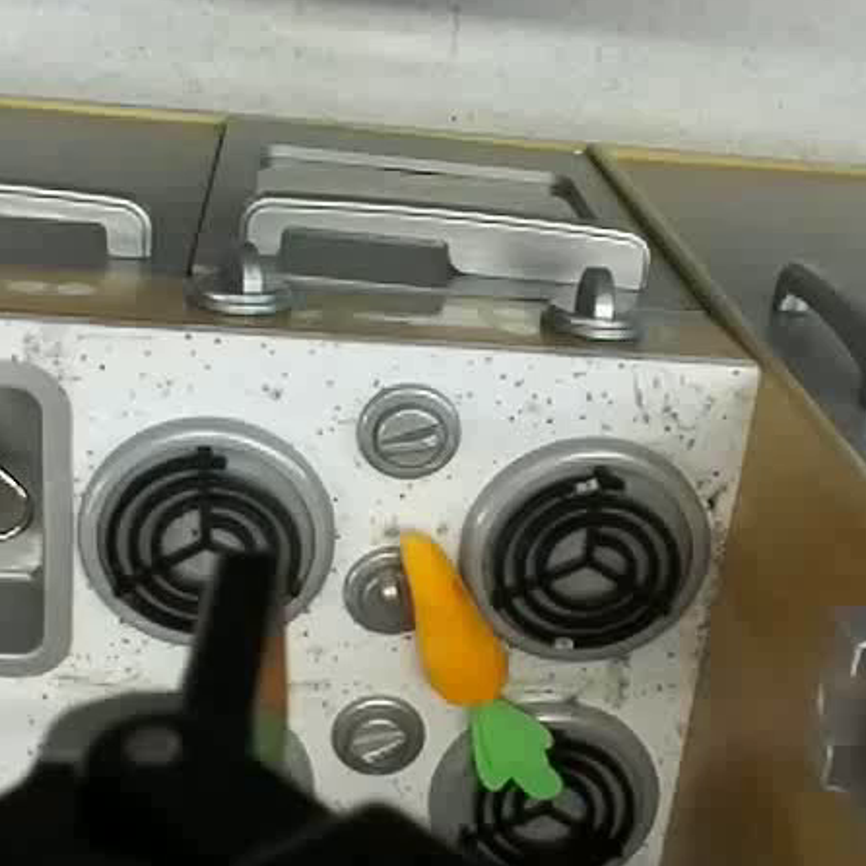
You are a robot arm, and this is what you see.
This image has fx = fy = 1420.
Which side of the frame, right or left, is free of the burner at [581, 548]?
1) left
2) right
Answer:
1) left
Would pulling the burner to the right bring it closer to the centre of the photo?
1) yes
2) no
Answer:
2) no
